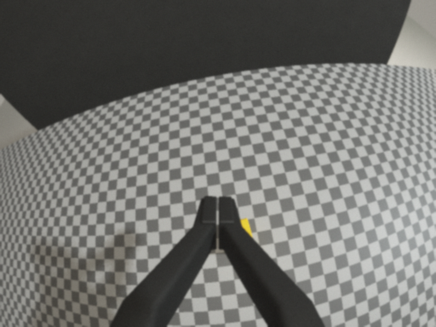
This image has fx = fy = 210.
Question: Depth estimate for pixel x=160, y=44, please.
(A) 134.3 centimetres (B) 221.7 centimetres (C) 81.4 centimetres (D) 49.3 centimetres
Answer: (D)

Question: In this picture, how far from the camera is pixel x=228, y=166?
(A) 15.0 centimetres (B) 23.7 centimetres
Answer: (B)

Question: What distance separates pixel x=177, y=191 from the camera?
(A) 23.0 centimetres (B) 13.1 centimetres (C) 40.3 centimetres
Answer: (A)

Question: Estimate the real-world distance between pixel x=177, y=191 and pixel x=435, y=182.
(A) 17.5 centimetres (B) 4.3 centimetres (C) 35.2 centimetres (D) 8.7 centimetres
Answer: (C)

Question: Next: pixel x=433, y=139 or pixel x=435, y=182, which is closer to the camera?
(A) pixel x=433, y=139 (B) pixel x=435, y=182
Answer: (B)

Question: Could you estimate how much farther pixel x=146, y=29 is from the camera than pixel x=225, y=128?
(A) 133.4 centimetres (B) 68.9 centimetres (C) 18.3 centimetres (D) 35.5 centimetres
Answer: (C)

